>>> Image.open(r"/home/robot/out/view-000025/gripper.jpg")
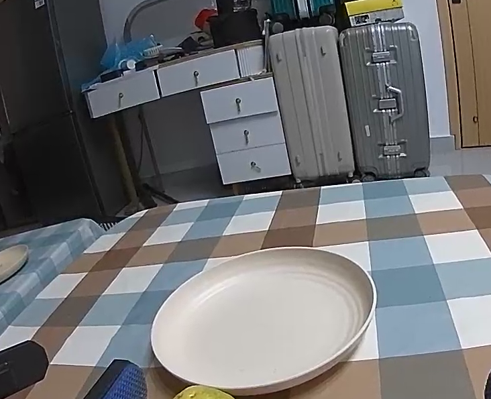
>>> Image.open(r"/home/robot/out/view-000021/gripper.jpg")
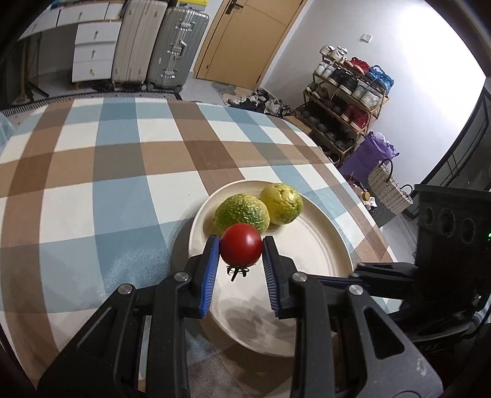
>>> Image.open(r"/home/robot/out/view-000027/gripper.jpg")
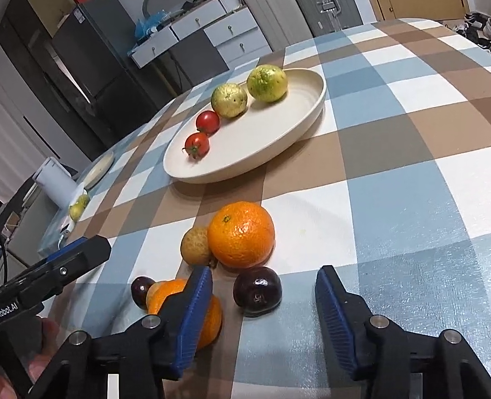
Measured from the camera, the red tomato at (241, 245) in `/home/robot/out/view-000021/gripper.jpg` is 0.12 m away.
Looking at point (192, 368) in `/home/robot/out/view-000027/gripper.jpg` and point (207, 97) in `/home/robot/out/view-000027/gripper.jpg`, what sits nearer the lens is point (192, 368) in `/home/robot/out/view-000027/gripper.jpg`.
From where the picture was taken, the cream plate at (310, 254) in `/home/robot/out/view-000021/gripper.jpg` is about 0.21 m away.
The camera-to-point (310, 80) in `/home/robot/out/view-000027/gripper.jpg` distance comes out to 0.27 m.
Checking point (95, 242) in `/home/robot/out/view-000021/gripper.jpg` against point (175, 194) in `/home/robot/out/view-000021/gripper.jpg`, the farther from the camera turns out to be point (175, 194) in `/home/robot/out/view-000021/gripper.jpg`.
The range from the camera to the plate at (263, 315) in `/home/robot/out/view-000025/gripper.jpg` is 0.37 m.
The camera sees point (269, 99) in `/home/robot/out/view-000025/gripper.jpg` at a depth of 1.84 m.
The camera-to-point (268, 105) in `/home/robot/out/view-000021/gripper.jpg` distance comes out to 1.91 m.
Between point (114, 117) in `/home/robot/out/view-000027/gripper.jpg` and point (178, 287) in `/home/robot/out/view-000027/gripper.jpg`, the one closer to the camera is point (178, 287) in `/home/robot/out/view-000027/gripper.jpg`.
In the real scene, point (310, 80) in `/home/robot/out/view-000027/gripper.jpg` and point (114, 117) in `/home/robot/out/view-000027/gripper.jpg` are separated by 2.43 m, point to point.
